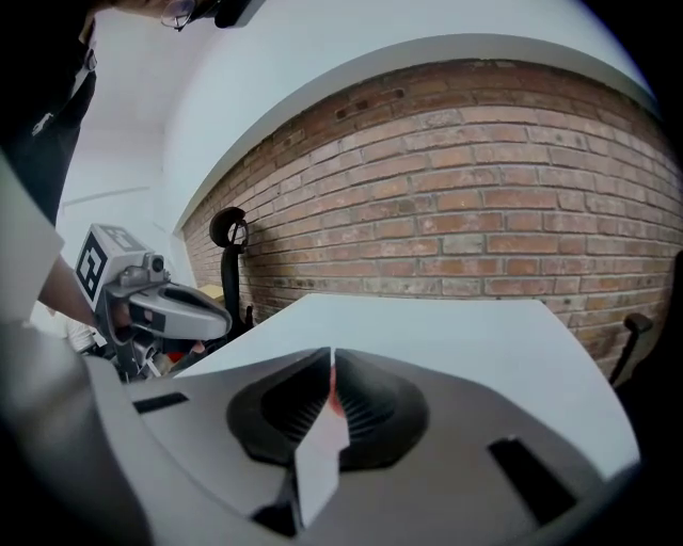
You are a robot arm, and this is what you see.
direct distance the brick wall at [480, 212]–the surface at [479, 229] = 40 mm.
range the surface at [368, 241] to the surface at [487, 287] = 346 mm.
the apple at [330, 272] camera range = Not in view.
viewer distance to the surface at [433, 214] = 350 mm.
